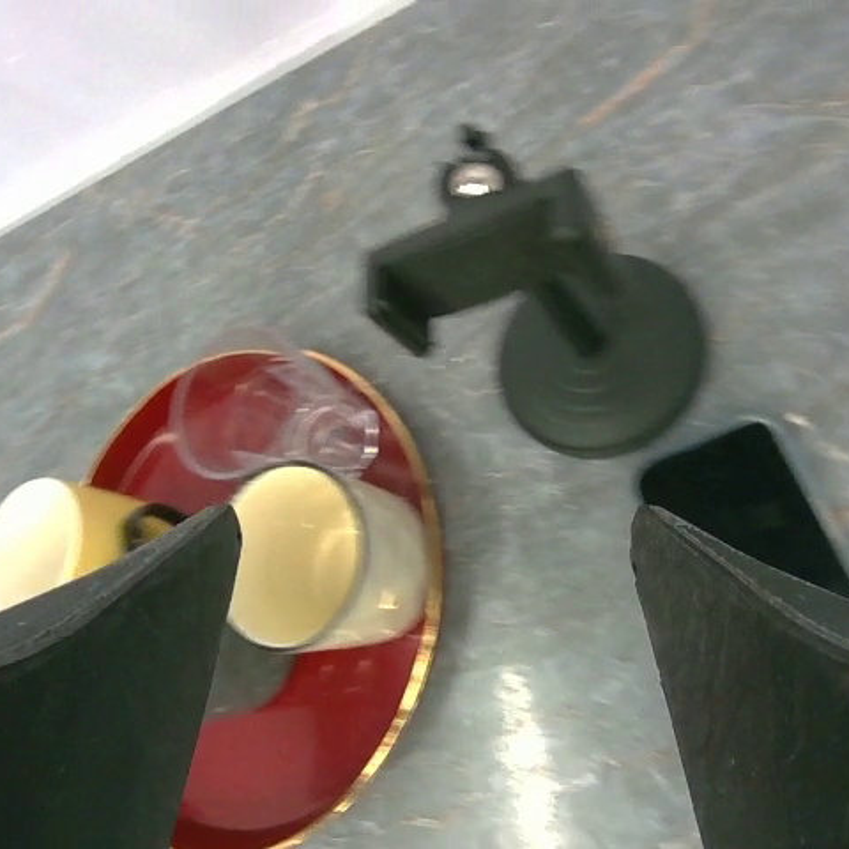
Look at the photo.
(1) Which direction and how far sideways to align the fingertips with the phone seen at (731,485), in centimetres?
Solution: 13.7 centimetres right.
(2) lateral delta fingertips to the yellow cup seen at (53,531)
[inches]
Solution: 8.8 inches left.
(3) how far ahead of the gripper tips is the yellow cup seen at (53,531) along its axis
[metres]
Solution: 0.134 metres.
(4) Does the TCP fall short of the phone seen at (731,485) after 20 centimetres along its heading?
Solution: No.
